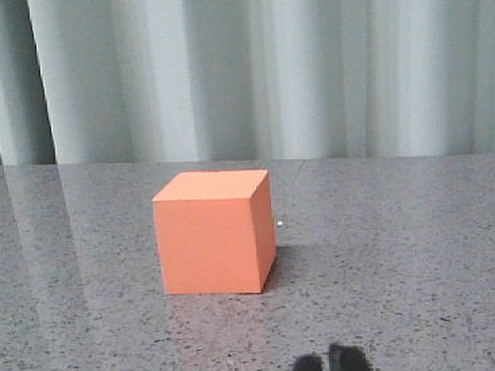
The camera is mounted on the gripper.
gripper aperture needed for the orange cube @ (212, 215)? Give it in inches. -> It's about 3.0 in across.
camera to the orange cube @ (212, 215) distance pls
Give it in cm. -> 39.1 cm or so.
